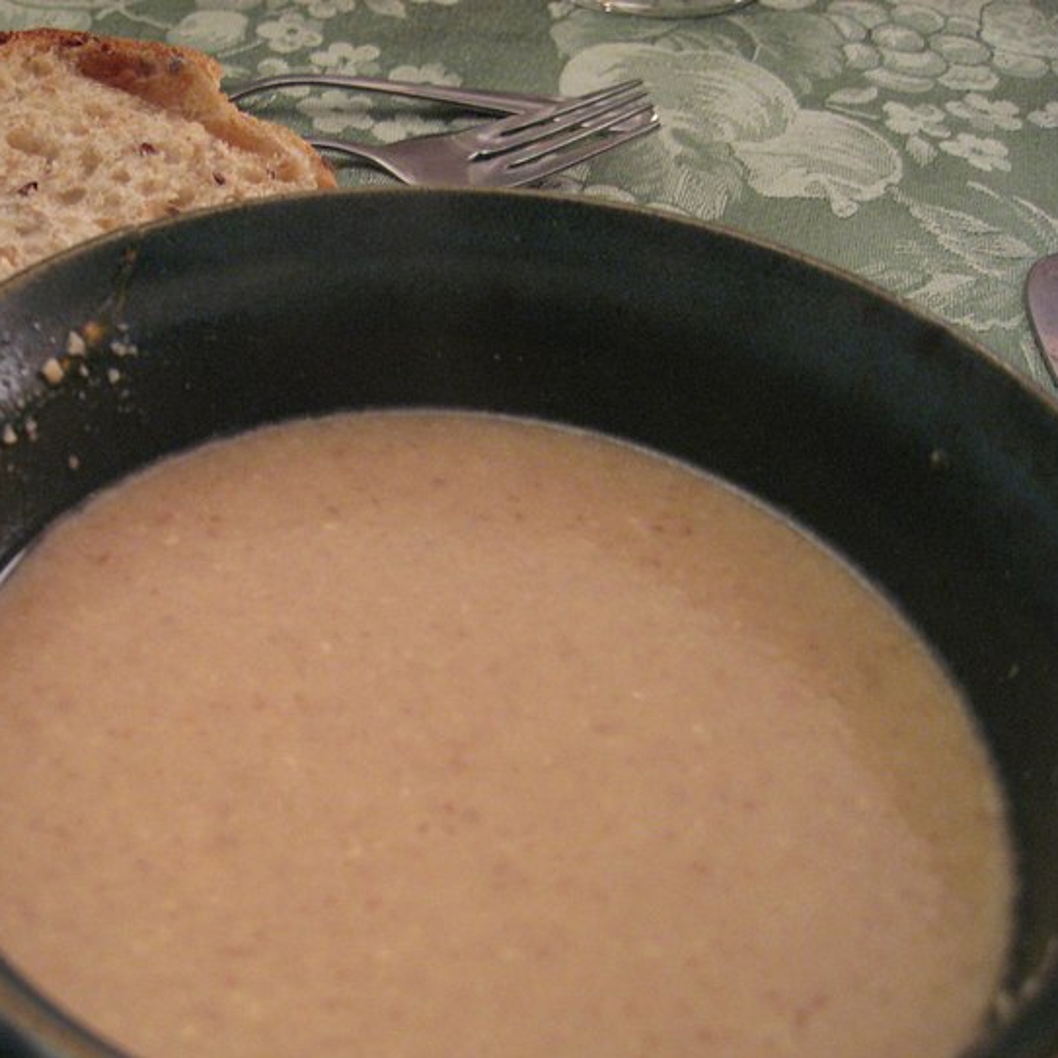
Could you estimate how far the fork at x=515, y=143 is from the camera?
0.542 m

